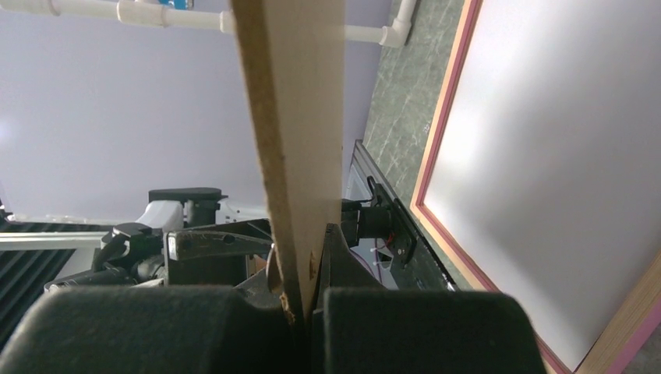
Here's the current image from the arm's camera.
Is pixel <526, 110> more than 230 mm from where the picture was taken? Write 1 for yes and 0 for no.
1

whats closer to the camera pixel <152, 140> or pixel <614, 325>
Closer: pixel <614, 325>

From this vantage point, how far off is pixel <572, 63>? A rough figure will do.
Roughly 309 mm from the viewpoint.

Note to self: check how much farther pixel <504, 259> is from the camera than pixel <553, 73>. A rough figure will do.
Around 54 mm deeper.

